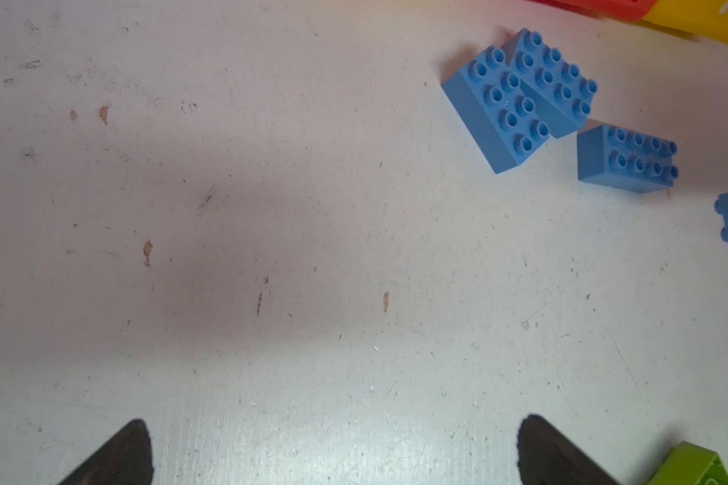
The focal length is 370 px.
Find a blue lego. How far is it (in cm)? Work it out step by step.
Location: (622, 160)
Endpoints: (577, 149), (678, 169)
Span in pixels = √((678 − 577)² + (169 − 149)²) = 103 px
True span ≈ 6.8 cm
Distance from the camera = focal length × true span ÷ span in pixels = 370 × 6.8 ÷ 103 = 24.4 cm
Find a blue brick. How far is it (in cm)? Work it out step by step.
Location: (560, 89)
Endpoints: (518, 32), (584, 123)
Span in pixels = √((584 − 518)² + (123 − 32)²) = 112 px
True span ≈ 6.8 cm
Distance from the camera = focal length × true span ÷ span in pixels = 370 × 6.8 ÷ 112 = 22.5 cm
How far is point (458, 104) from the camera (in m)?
0.225
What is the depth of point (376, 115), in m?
0.212
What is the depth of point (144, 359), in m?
0.165
